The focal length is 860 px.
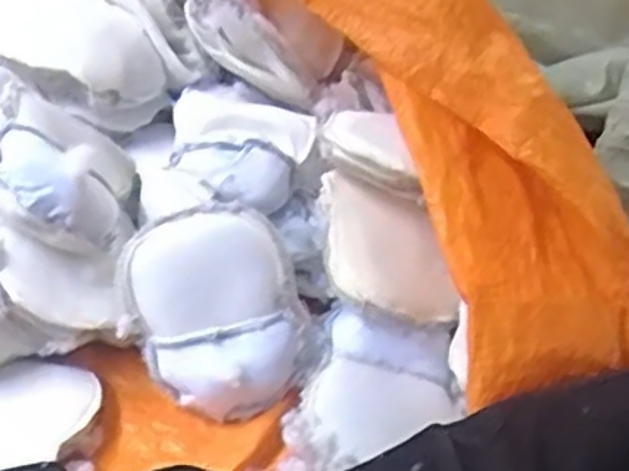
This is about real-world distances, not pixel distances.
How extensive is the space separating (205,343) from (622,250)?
0.381 m

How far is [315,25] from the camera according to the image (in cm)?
104.4

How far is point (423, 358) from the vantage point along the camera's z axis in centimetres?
77.4

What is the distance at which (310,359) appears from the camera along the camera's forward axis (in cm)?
75.5

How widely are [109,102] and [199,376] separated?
12.81 inches

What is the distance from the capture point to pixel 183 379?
2.466 feet

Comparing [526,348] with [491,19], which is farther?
[491,19]

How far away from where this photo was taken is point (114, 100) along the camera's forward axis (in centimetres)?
90.5

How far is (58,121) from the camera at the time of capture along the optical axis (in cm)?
79.3

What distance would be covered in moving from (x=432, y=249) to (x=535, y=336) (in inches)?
4.98

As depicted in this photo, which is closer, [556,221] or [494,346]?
[494,346]

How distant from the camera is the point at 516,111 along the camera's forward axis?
77.4 centimetres

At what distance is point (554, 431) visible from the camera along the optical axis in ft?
1.987

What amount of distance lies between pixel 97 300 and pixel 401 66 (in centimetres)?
36.0

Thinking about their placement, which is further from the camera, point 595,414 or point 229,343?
point 229,343

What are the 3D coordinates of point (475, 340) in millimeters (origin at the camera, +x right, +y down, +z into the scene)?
(137, 90, 725)

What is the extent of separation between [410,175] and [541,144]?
0.395 feet

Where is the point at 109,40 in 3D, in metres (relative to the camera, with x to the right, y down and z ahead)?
(-0.224, -0.214, 0.946)

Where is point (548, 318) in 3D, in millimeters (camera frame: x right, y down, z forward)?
(205, 73, 744)

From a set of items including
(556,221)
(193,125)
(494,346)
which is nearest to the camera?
(494,346)

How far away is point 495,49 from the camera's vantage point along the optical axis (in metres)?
0.835

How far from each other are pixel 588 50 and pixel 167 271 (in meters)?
0.890

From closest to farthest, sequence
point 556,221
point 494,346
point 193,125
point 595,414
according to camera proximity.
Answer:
point 595,414 < point 494,346 < point 556,221 < point 193,125
